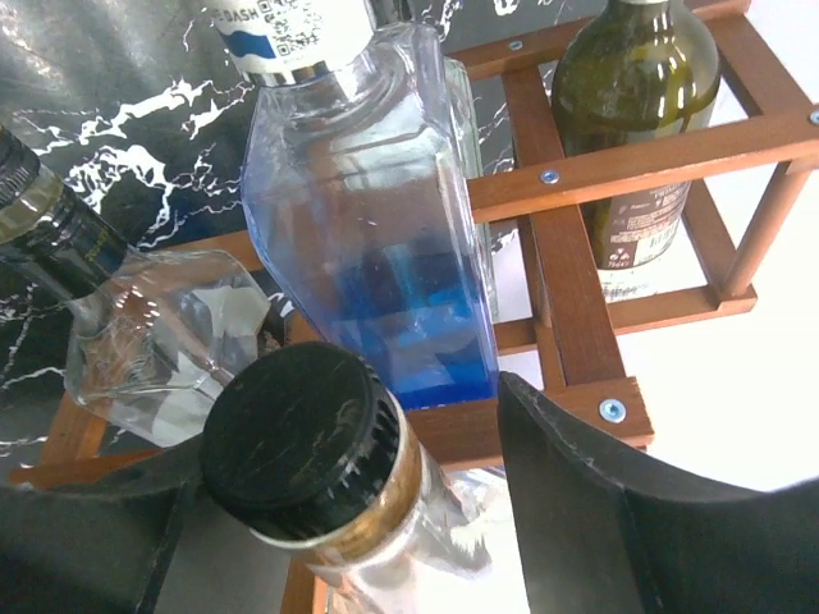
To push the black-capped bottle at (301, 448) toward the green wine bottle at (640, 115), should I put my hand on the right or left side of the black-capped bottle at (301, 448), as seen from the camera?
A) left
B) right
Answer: A
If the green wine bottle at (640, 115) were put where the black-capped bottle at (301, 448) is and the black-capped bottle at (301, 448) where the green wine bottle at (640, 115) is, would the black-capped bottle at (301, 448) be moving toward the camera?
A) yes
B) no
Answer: B
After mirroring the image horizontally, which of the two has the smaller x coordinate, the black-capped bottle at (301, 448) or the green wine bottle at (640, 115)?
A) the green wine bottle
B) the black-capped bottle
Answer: A
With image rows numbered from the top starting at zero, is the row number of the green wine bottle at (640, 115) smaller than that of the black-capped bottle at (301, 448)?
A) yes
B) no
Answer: A
